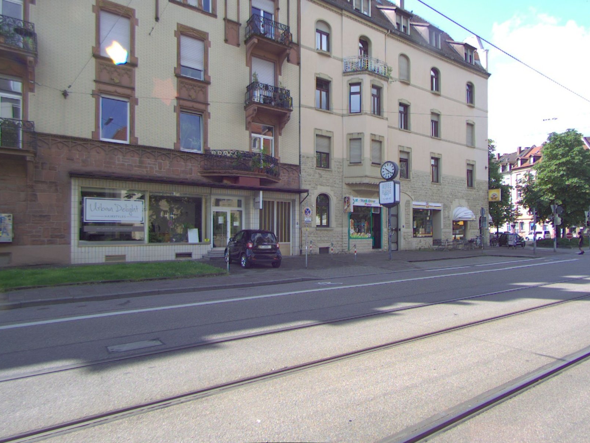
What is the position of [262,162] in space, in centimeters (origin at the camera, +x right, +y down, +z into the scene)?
(-166, -290, 1873)

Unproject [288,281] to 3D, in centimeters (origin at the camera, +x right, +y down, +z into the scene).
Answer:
(-21, 185, 1163)

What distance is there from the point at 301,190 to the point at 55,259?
12.7 metres

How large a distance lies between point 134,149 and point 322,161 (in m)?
11.2

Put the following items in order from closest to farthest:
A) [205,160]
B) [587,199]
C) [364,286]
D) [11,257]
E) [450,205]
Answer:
1. [364,286]
2. [11,257]
3. [205,160]
4. [450,205]
5. [587,199]

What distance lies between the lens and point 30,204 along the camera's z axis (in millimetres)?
13991

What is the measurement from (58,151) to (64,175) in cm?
95

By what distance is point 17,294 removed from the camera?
840 cm

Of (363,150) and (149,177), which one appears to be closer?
(149,177)

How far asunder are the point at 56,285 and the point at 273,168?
1274 cm

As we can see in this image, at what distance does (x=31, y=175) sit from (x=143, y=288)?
8405 millimetres

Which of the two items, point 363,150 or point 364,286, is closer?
point 364,286

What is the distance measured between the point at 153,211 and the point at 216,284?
12.9 m

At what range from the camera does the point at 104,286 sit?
9.63 m

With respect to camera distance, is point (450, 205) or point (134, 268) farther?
point (450, 205)

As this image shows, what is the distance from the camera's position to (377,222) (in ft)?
83.4

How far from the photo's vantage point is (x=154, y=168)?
16.7 meters

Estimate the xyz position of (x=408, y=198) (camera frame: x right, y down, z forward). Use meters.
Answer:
(8.41, -1.63, 27.10)

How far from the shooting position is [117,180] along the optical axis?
15.8 meters

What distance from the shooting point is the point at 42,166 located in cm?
1421

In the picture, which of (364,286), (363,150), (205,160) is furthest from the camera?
(363,150)

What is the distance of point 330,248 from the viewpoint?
22666mm

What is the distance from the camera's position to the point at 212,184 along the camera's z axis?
18.3 meters
